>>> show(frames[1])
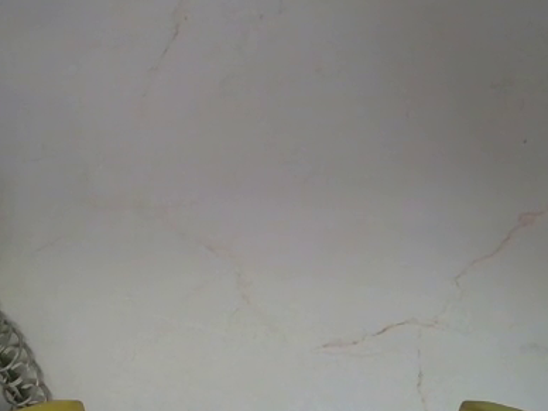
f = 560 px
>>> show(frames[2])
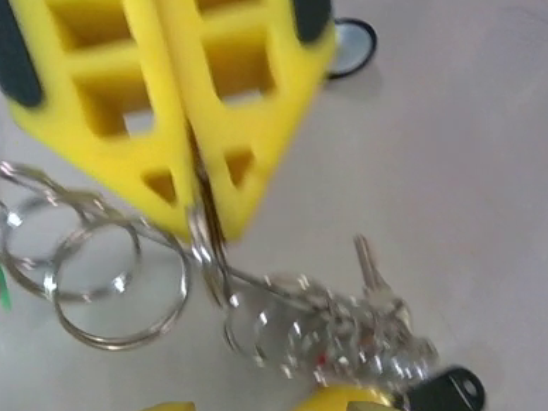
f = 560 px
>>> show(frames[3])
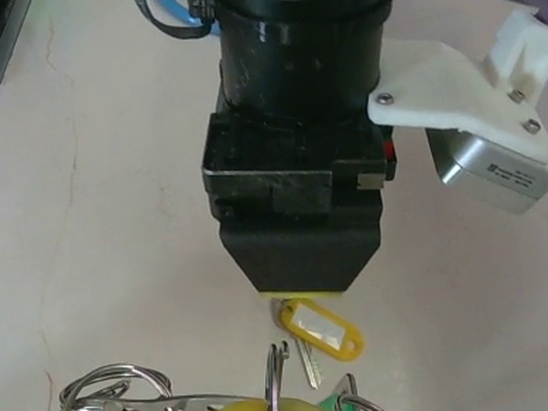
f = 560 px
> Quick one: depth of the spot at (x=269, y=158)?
7.0 inches, roughly.
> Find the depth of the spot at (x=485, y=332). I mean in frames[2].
Looks like 10.1 inches.
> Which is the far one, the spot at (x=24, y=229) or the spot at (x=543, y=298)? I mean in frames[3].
That would be the spot at (x=543, y=298).
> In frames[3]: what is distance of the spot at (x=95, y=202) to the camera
It's 12.1 inches away.
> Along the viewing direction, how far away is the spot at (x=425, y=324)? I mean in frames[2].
That's 9.8 inches.
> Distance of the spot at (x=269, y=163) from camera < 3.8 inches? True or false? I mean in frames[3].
False.
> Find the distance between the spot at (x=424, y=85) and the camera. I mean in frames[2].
It's 14.2 inches away.
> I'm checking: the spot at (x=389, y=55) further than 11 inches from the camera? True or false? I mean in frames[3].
False.
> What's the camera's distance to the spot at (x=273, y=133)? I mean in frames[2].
The camera is 3.4 inches from the spot at (x=273, y=133).
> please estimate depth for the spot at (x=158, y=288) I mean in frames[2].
Depth: 8.8 inches.
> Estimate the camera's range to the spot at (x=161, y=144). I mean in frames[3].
13.4 inches or so.
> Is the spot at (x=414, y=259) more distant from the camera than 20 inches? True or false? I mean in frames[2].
False.
